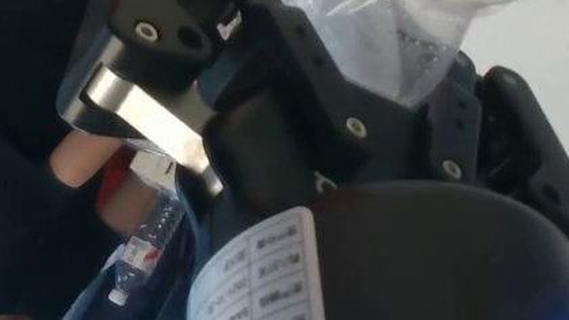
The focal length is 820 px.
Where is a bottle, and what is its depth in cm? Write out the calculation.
Position in the image: (137, 263)
Opposite edges: (129, 241), (158, 257)
Size in the image = sqrt((158 - 129)**2 + (257 - 241)**2) = 33 px
Real size ~ 6.4 cm
Distance = focal length * real size / size in the image = 820 * 6.4 / 33 = 159.0 cm
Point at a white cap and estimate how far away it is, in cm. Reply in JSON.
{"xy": [118, 297], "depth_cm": 155.0}
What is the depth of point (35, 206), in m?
1.506
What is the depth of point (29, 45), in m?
1.677
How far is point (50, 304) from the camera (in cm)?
169.3
